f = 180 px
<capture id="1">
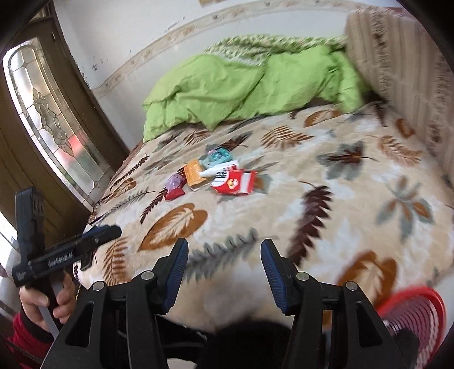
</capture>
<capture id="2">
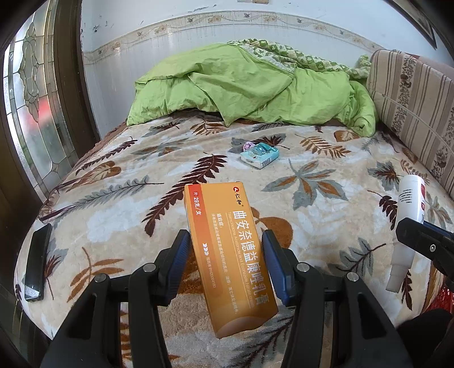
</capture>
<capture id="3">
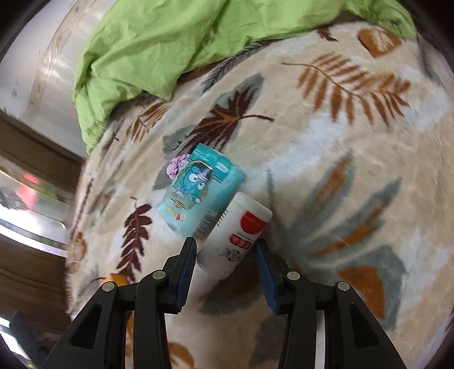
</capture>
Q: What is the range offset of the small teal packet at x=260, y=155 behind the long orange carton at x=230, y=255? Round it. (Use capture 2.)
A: 25 cm
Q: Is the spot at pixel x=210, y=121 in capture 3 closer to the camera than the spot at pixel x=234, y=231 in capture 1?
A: yes
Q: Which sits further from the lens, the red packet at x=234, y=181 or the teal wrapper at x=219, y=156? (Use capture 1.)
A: the teal wrapper
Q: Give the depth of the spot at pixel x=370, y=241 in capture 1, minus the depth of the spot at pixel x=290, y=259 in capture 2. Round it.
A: 11 cm
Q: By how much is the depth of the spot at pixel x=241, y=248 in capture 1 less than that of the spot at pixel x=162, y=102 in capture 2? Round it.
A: 29 cm
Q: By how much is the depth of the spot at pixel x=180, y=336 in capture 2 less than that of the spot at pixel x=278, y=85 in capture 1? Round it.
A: 44 cm
